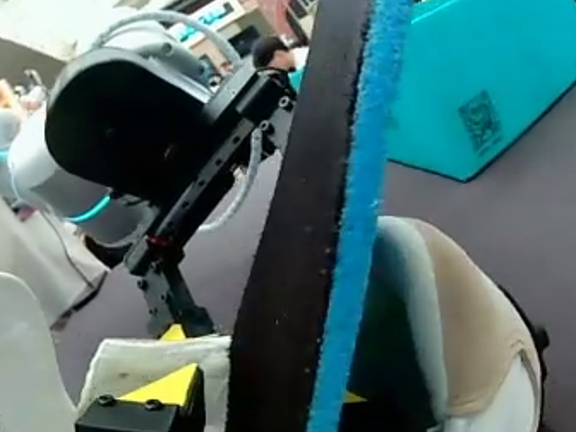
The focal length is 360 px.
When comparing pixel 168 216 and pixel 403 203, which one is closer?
pixel 168 216

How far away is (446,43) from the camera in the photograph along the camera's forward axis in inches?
9.85

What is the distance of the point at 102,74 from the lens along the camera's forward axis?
13.9 cm

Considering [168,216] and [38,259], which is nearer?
[168,216]

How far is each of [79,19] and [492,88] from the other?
24.344 feet

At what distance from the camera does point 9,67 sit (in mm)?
4598

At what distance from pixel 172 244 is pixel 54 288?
782mm

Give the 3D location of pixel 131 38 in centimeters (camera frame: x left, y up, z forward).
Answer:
(11.5, 13.8, 23.2)

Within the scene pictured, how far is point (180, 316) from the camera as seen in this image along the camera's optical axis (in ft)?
0.521

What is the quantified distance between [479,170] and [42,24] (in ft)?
23.935

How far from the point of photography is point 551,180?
0.724 ft

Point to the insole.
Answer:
(331, 189)

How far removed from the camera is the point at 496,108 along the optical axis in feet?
0.905

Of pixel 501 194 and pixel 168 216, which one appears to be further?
pixel 501 194

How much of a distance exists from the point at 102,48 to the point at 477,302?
0.604 ft

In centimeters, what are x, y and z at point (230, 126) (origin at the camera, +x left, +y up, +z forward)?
(2.8, 4.5, 17.5)

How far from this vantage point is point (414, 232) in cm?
7.9

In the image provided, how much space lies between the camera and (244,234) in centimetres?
49.7
